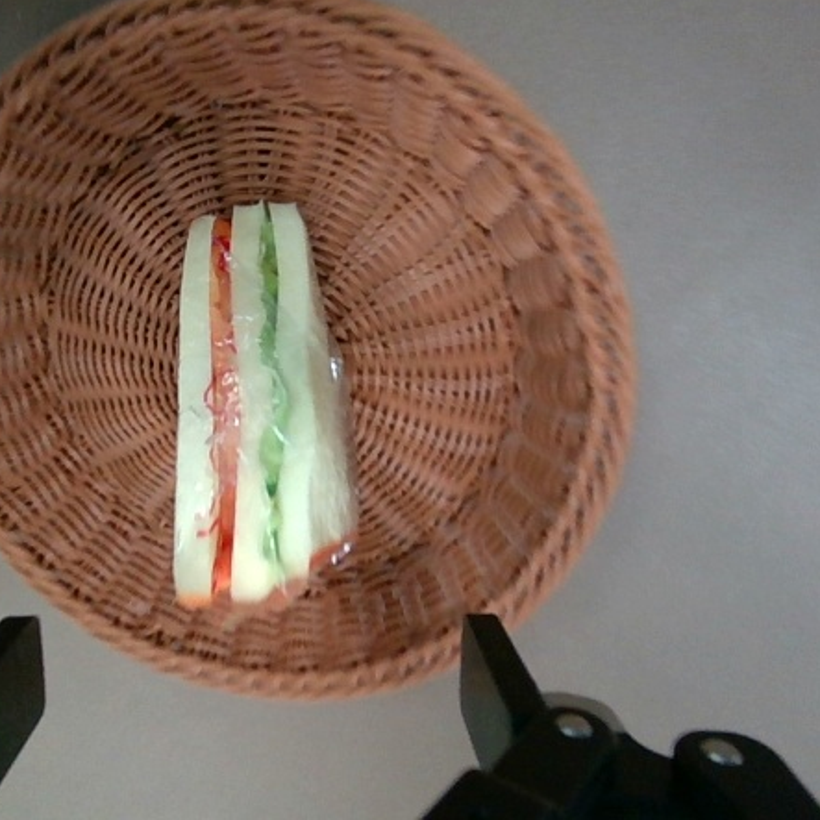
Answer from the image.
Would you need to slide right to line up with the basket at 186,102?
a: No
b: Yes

a

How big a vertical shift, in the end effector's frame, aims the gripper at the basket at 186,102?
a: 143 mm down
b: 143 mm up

b

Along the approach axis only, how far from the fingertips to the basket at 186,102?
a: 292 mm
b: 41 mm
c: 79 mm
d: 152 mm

d

